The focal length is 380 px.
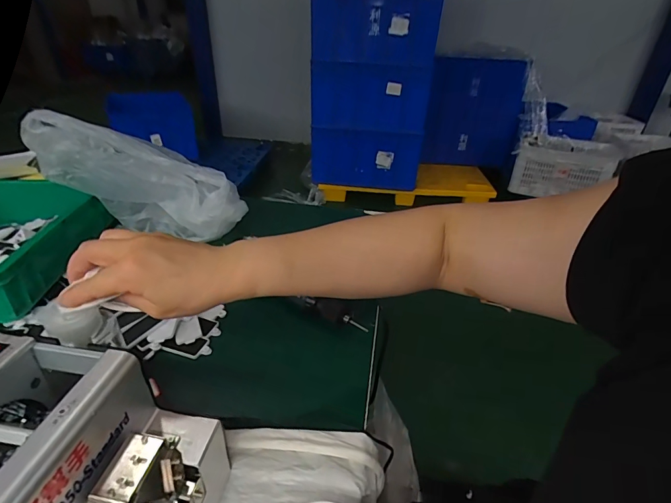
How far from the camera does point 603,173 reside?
6.876 ft

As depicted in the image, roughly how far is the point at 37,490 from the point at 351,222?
293 mm

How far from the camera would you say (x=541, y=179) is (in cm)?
212.1

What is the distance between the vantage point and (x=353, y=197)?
2292 mm

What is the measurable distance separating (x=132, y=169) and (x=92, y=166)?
0.051 metres

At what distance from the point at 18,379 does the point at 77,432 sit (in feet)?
0.317

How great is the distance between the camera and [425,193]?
7.294 feet

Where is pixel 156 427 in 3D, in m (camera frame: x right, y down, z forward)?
(-0.143, 0.140, 0.299)

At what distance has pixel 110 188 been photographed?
57.6 cm

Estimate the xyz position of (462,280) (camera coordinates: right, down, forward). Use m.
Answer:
(0.118, 0.027, 0.348)

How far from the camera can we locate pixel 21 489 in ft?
0.655

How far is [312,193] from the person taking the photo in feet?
7.403

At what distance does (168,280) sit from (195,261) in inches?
0.99

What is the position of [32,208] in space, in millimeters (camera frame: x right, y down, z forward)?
(-567, -81, 701)

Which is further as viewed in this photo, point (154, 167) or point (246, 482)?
point (154, 167)

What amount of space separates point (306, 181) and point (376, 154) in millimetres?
457

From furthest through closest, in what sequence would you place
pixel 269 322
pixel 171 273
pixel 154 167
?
pixel 154 167
pixel 269 322
pixel 171 273

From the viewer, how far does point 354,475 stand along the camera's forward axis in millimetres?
346

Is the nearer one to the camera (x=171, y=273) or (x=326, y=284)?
(x=171, y=273)

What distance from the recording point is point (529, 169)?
84.64 inches

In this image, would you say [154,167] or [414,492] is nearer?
[154,167]

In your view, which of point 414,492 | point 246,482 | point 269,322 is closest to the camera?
point 246,482

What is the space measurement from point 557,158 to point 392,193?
0.927 meters
